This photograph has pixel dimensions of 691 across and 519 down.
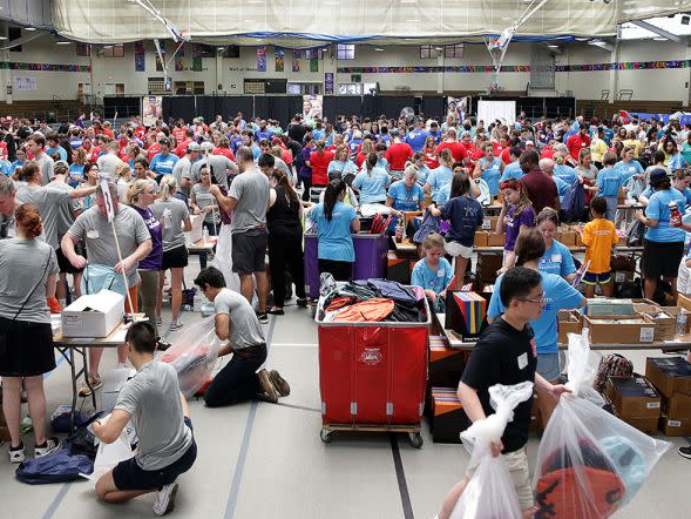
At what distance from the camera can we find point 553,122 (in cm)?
2717

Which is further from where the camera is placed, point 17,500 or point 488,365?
point 17,500

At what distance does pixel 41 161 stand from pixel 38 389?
253 inches

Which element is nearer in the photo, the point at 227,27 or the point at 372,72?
the point at 227,27

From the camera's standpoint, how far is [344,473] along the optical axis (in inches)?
195

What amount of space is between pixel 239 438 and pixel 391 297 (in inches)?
57.8

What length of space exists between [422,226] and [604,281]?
2.04m

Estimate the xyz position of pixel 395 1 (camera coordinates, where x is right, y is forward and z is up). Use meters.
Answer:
(1.79, 27.63, 9.13)

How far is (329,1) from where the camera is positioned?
27329 mm

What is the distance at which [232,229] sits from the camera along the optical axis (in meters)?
8.00

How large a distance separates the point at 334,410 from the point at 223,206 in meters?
3.25

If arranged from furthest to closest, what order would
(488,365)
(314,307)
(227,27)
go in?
1. (227,27)
2. (314,307)
3. (488,365)

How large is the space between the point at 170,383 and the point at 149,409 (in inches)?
7.1

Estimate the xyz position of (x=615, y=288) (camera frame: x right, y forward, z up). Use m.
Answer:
(3.10, 8.85, -0.33)

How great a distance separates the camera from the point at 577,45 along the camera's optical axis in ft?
122

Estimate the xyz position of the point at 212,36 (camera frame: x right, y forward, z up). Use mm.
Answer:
(-4732, 27830, 7937)

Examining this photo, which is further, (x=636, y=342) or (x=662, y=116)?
(x=662, y=116)

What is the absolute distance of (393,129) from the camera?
1847 cm

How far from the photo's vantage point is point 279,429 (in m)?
5.63

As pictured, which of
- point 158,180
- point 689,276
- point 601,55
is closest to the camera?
point 689,276

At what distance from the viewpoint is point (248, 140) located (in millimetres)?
14777

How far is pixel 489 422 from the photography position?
3.19 meters

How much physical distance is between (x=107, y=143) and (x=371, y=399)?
23.9 feet
